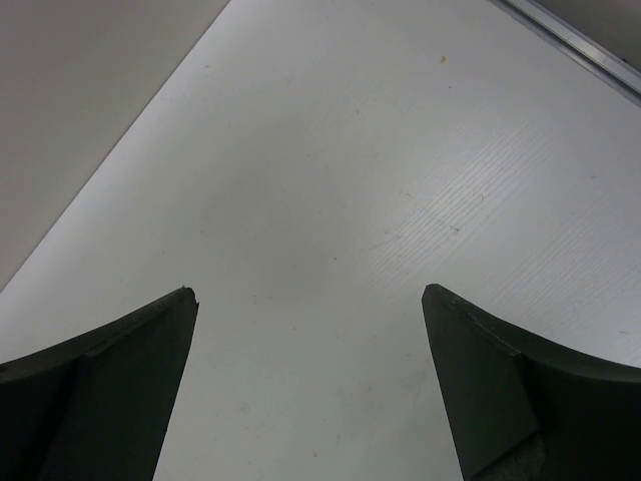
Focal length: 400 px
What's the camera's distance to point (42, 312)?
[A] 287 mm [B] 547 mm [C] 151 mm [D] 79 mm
[B]

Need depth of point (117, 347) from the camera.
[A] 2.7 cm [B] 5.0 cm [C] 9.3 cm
[C]

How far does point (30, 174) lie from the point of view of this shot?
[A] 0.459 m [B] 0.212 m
[A]

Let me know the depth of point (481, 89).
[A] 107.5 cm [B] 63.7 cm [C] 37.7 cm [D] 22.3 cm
[C]

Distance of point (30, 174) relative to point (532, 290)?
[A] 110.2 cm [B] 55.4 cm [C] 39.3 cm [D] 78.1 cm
[B]

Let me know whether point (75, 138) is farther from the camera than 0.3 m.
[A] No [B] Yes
[B]

